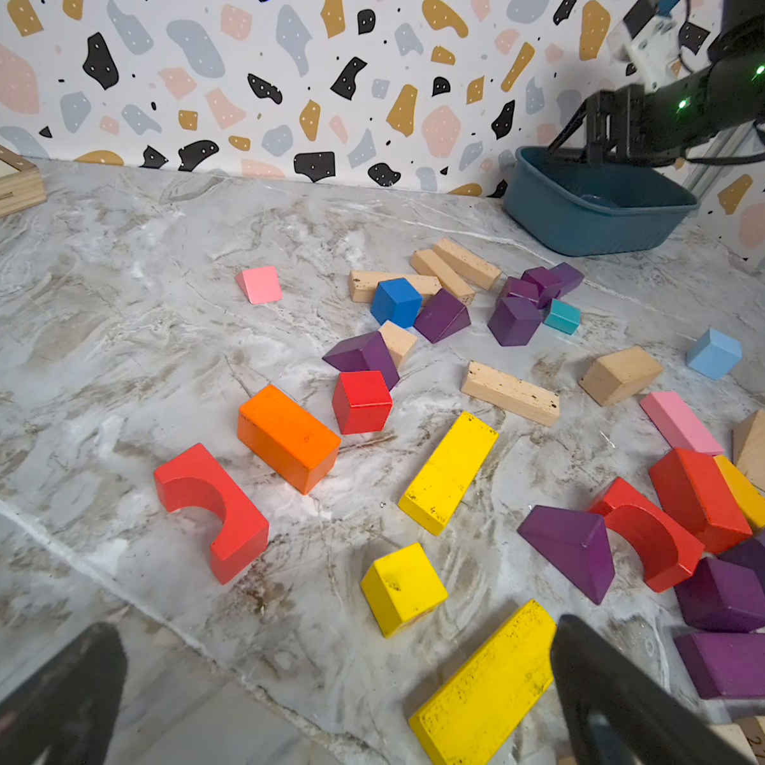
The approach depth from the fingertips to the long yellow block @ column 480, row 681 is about 2.2in.
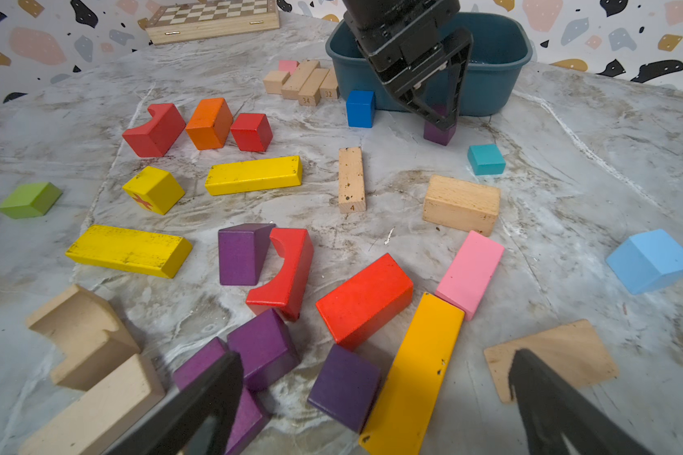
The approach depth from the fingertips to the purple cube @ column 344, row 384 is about 1.2in.
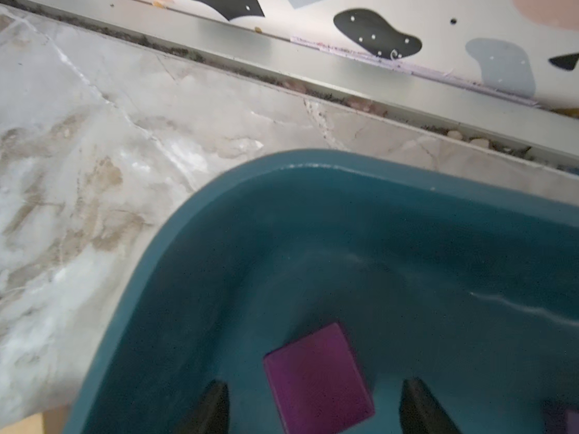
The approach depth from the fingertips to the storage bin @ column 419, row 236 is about 1.6in.
